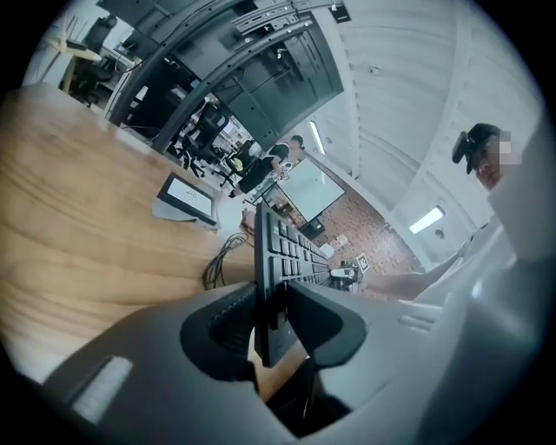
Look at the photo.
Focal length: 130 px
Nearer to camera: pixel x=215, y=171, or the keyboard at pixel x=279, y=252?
Should be the keyboard at pixel x=279, y=252.
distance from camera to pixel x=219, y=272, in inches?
Approximately 10 inches.
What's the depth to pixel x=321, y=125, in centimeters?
Its depth is about 297 centimeters.
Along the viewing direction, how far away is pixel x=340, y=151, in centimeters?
Depth: 317 centimeters.
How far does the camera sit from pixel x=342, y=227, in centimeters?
Its depth is about 303 centimeters.
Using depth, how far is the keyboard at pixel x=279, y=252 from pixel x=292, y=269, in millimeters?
Best guess: 27 millimeters.
